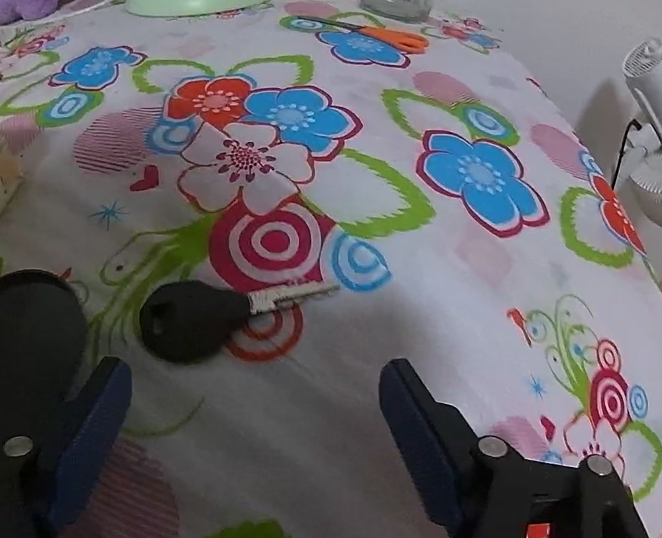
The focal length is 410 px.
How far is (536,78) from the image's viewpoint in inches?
21.87

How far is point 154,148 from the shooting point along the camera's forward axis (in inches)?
7.56

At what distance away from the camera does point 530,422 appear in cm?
13.2

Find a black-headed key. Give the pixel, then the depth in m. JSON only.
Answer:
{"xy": [191, 321], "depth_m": 0.133}

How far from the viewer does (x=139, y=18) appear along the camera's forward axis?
0.322m

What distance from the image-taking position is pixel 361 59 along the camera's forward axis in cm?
28.6

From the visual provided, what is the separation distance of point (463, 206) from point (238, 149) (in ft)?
0.386

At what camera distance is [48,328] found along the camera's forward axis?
0.118m

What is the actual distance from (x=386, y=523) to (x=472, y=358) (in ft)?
0.225

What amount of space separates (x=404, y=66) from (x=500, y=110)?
0.272ft

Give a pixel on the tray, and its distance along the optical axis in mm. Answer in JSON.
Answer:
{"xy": [8, 354], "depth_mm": 108}

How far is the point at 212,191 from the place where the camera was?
0.584 feet

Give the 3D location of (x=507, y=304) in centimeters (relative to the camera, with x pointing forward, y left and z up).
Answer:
(16.3, -7.7, -1.5)

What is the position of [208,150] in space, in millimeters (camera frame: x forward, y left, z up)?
(195, 62, 61)

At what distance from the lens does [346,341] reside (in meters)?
0.143

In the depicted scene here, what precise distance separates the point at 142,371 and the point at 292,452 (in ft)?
0.187

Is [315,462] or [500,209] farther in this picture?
[500,209]

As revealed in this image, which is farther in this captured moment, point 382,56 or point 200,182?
point 382,56

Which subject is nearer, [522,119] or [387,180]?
[387,180]
